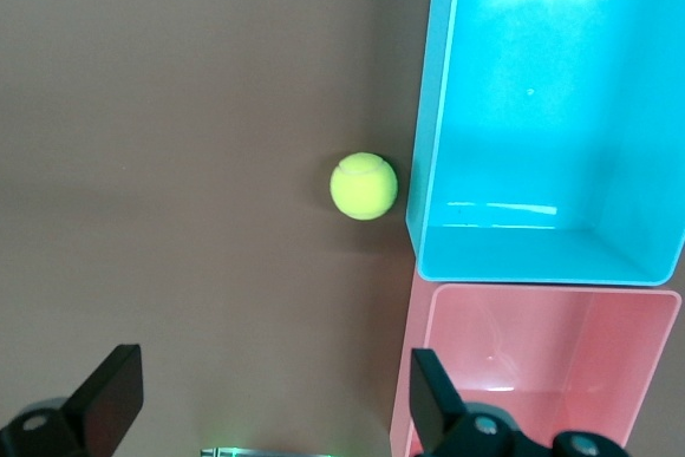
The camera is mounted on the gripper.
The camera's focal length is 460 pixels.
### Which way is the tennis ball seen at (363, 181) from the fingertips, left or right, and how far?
Right 0.065 metres

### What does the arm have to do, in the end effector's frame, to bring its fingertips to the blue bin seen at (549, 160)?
Right 0.270 metres, then up 0.056 metres, then forward 0.327 metres

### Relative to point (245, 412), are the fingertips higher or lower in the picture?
Higher

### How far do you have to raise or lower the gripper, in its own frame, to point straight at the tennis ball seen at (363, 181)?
Up 0.037 metres

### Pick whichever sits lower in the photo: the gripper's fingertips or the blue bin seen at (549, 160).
The gripper's fingertips

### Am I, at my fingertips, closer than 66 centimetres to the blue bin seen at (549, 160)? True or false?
True

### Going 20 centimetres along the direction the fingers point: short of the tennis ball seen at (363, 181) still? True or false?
True

